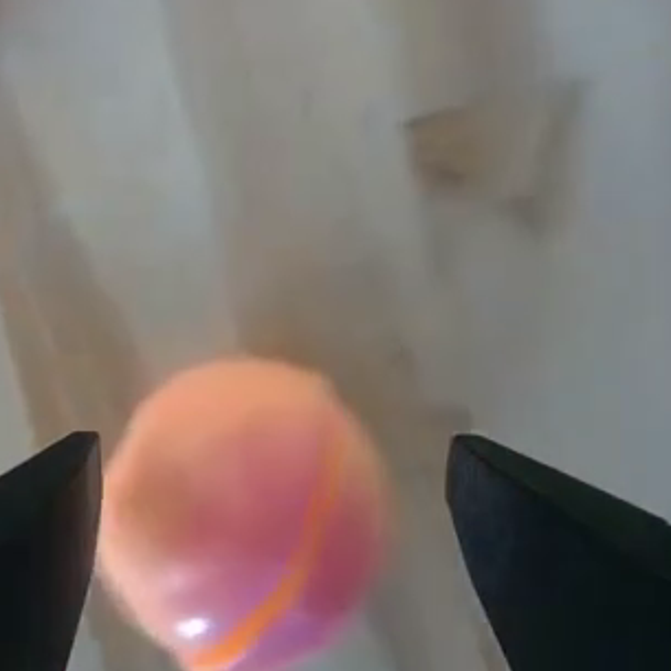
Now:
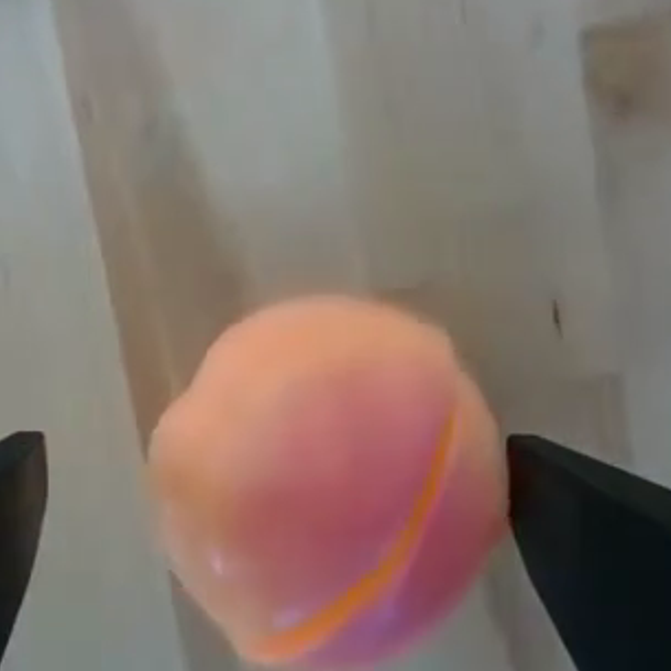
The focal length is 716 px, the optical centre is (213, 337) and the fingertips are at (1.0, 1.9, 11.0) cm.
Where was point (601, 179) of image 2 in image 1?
[431, 241]
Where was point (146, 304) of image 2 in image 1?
[47, 370]
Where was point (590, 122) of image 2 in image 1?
[418, 195]
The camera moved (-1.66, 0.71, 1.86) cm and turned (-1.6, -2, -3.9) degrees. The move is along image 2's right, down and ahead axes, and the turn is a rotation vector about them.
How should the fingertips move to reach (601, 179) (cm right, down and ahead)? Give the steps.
Match in image 1: (431, 241)
Lens distortion: small
Without the rotation = (431, 241) rotated by (1.6, 2, 3.9) degrees = (466, 236)
Disparity in x = 466 - 601 = -135 px
Pixels from centre = 466 - 213 = 253 px
Depth = (focal length * move right - pixels from centre * move ahead) / disparity = (716 * (-1.66) - 253 * 1.86) / (-135) = (-1188.56 - 470.58) / (-135) = -1659.14 / (-135) = 12.3 cm
Right of the camera = (x - centre x) * depth / focal length = (601 - 213) * 12.3 / 716 = 6.7 cm
Down from the camera = (y - centre y) * depth / focal length = (179 - 337) * 12.3 / 716 = -2.7 cm
Offset = (right, down, depth) - fingertips = (6.7, -2.7, 12.3) - (1.0, 1.9, 11.0) = (5.7, -4.6, 1.3) cm
Between the fingers? no
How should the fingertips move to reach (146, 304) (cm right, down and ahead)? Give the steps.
Match in image 1: (47, 370)
Lens distortion: small
Without the rotation = (47, 370) rotated by (1.6, 2, 3.9) degrees = (72, 339)
Disparity in x = 72 - 146 = -74 px
Pixels from centre = 72 - 213 = -141 px
Depth = (focal length * move right - pixels from centre * move ahead) / disparity = (716 * (-1.66) - (-141) * 1.86) / (-74) = (-1188.56 - (-262.26)) / (-74) = -926.3 / (-74) = 12.5 cm
Right of the camera = (x - centre x) * depth / focal length = (146 - 213) * 12.5 / 716 = -1.2 cm
Down from the camera = (y - centre y) * depth / focal length = (304 - 337) * 12.5 / 716 = -0.6 cm
Offset = (right, down, depth) - fingertips = (-1.2, -0.6, 12.5) - (1.0, 1.9, 11.0) = (-2.2, -2.5, 1.5) cm
Between the fingers? no
